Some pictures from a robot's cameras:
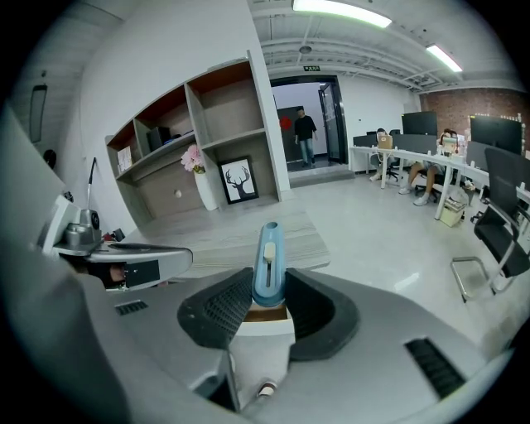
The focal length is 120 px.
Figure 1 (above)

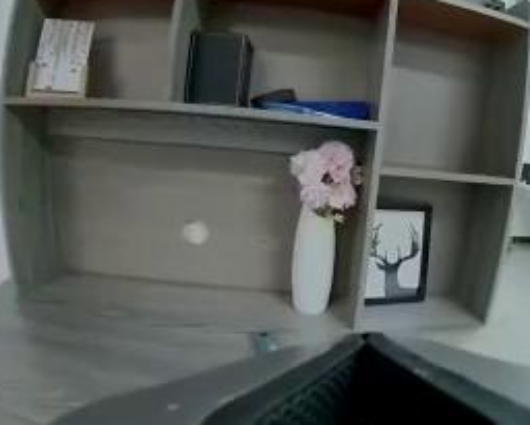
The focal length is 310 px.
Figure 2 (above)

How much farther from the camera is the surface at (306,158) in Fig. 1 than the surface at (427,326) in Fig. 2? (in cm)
272.4 centimetres
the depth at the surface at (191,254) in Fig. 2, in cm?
63.1 centimetres
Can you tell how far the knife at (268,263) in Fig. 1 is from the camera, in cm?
12.1 centimetres
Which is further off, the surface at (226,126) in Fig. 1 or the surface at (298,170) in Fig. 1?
the surface at (298,170) in Fig. 1
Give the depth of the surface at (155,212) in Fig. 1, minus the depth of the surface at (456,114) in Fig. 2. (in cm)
15.4 centimetres
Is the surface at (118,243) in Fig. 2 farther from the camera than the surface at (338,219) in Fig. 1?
no
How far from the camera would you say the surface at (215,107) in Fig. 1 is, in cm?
44.0 centimetres
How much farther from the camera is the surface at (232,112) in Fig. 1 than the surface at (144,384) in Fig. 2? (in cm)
7.2 centimetres
